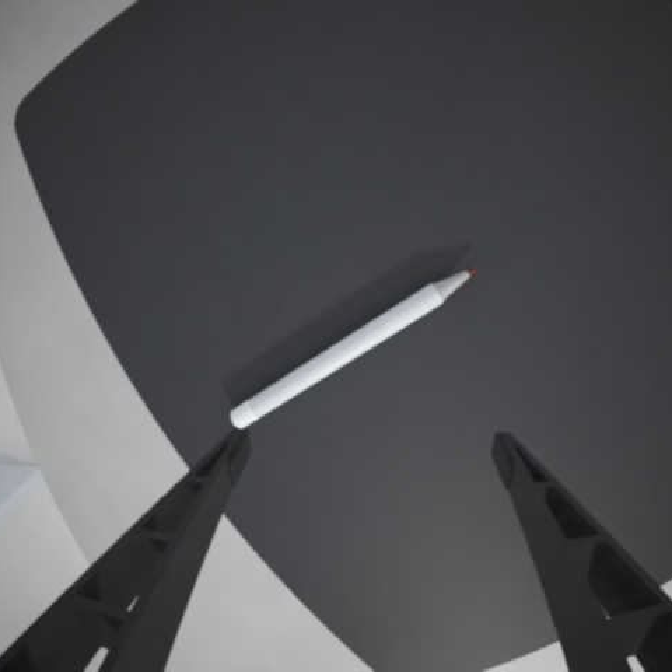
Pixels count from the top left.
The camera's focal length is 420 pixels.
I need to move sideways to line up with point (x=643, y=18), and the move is 6 in to the right.
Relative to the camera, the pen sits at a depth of 8 in.
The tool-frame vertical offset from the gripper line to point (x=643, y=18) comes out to 8 in up.
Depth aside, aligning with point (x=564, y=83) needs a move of 4 in to the right and 5 in up.
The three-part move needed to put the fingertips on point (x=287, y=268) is 2 in to the left, 1 in up and 3 in forward.
